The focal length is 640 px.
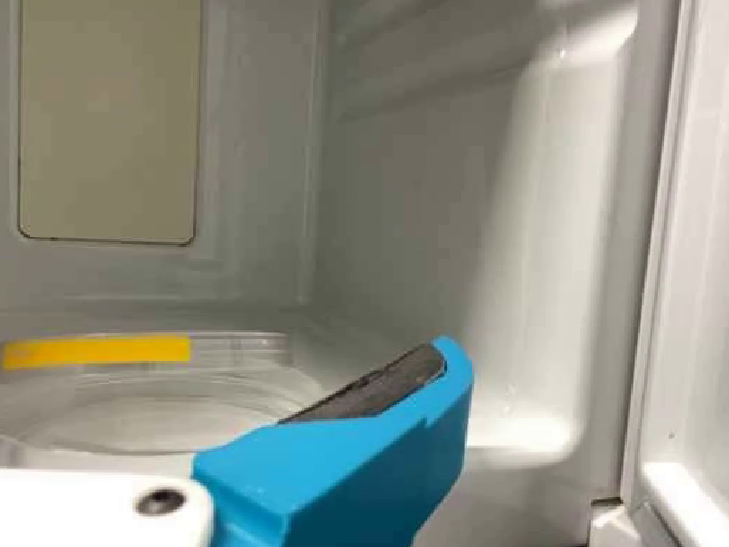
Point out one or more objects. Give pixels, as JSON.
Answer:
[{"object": "yellow strip", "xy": [95, 352]}]

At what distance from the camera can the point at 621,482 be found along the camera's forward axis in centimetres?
20.4

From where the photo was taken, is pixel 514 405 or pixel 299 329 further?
pixel 299 329

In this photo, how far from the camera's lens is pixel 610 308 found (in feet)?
0.652

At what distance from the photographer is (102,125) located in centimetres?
37.8

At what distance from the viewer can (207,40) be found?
39.1 centimetres

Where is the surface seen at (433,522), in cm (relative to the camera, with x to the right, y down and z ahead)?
(2.0, 7.1, 18.2)

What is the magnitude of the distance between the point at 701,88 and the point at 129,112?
32.1cm

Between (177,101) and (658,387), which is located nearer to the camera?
(658,387)

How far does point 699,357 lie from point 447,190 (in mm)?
145

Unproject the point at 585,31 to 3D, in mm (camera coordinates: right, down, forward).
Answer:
(69, -76, 204)

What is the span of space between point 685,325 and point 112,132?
13.09 inches

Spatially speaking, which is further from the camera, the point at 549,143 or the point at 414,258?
the point at 414,258

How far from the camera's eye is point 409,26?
0.320 m

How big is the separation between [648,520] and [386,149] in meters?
0.225

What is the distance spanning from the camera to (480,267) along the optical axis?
0.836ft

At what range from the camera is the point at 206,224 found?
1.334ft

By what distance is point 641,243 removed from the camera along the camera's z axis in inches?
7.75
